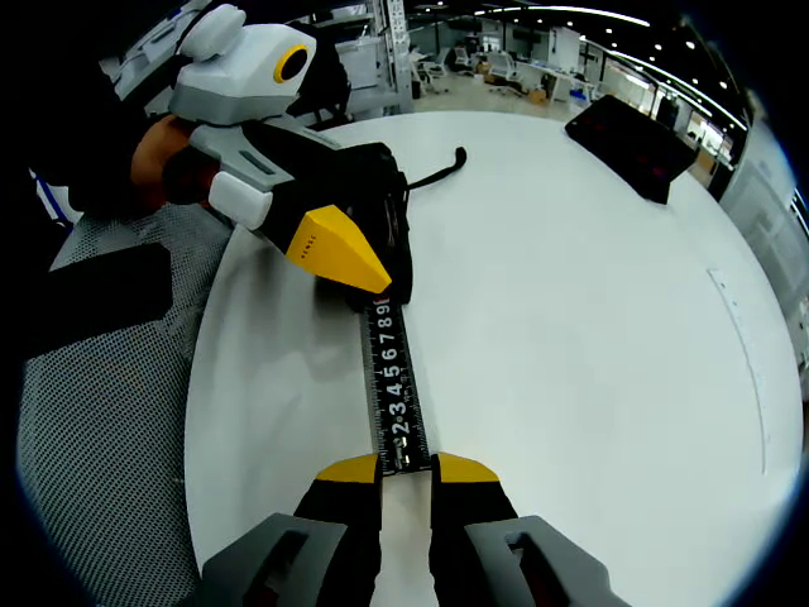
- the tape measure at pixel (397, 426)_width (metres): 0.022
- the tape measure at pixel (397, 426) depth (metres): 0.113
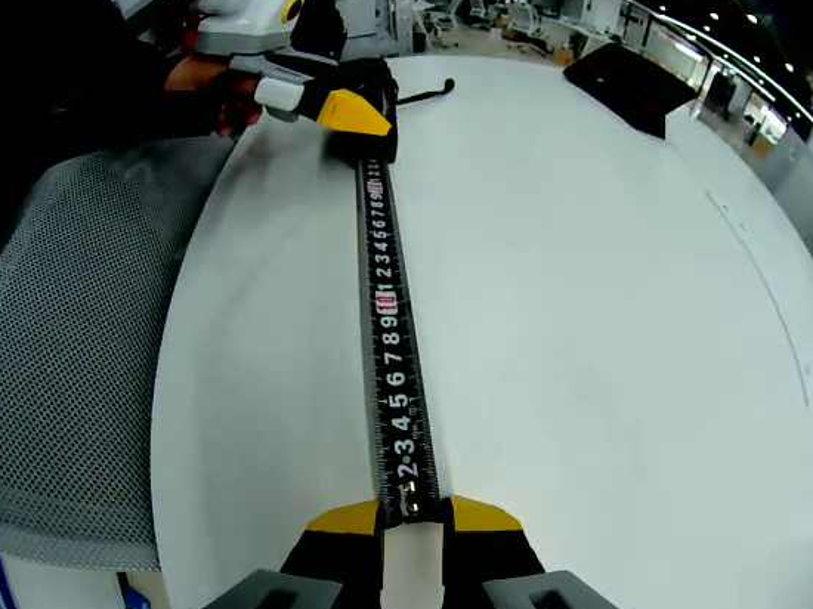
- the tape measure at pixel (402, 450) depth (metres): 0.115
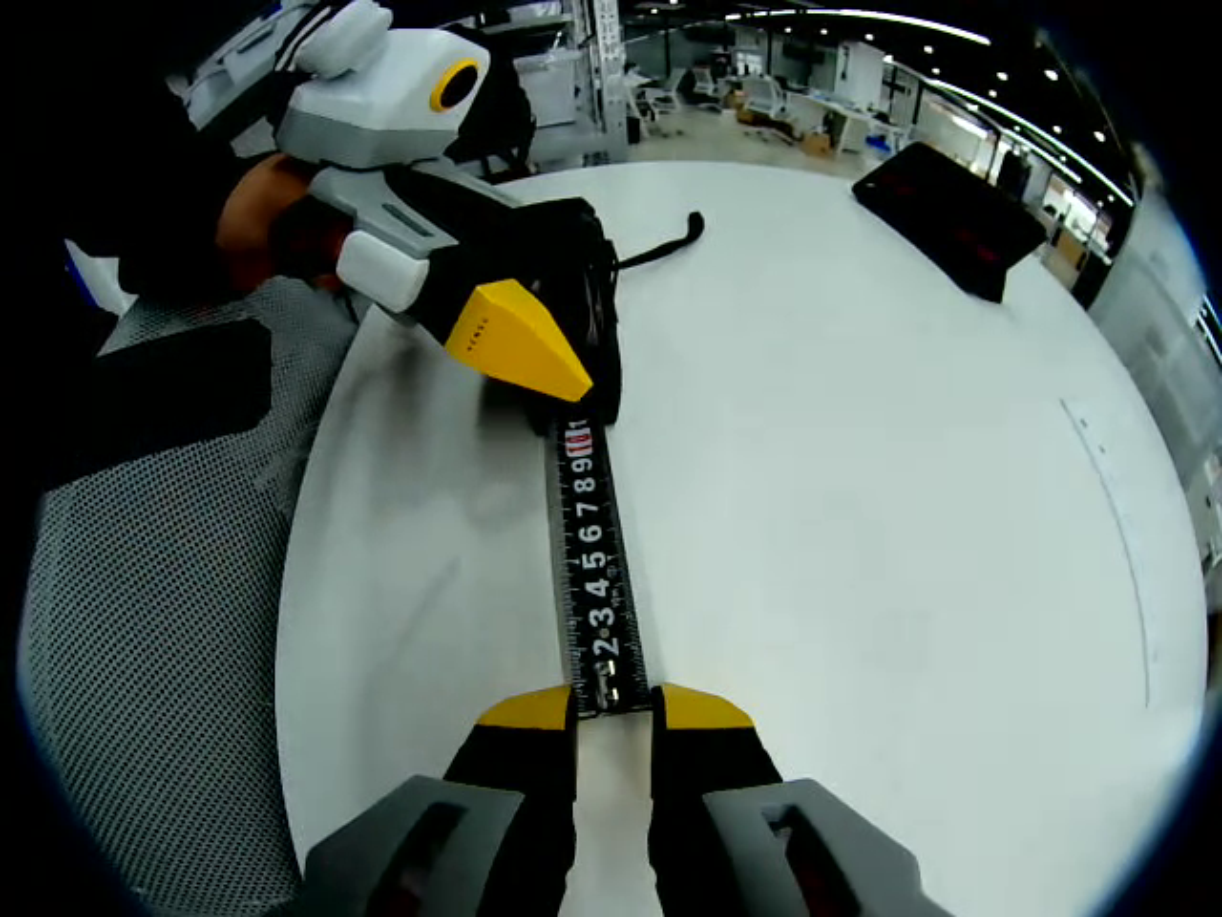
- the tape measure at pixel (600, 635) depth (metres): 0.114
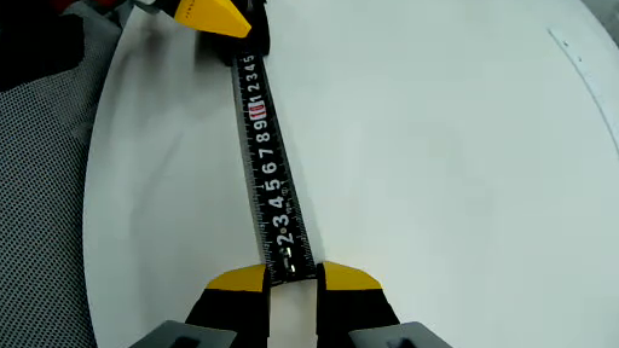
- the tape measure at pixel (282, 233) depth (metres): 0.113
